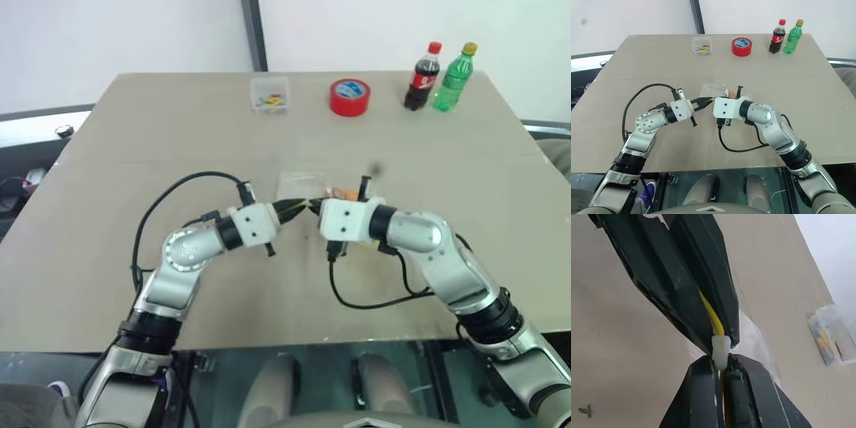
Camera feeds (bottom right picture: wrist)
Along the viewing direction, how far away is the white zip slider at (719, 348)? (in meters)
It's 0.092m away.
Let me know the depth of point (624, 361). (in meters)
Roughly 0.180m from the viewpoint.
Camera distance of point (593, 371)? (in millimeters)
Close to 160mm.
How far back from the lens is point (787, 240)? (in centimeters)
It's roughly 61.6cm from the lens.
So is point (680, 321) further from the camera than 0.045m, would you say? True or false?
True.
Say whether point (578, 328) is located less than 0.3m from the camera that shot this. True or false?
True.
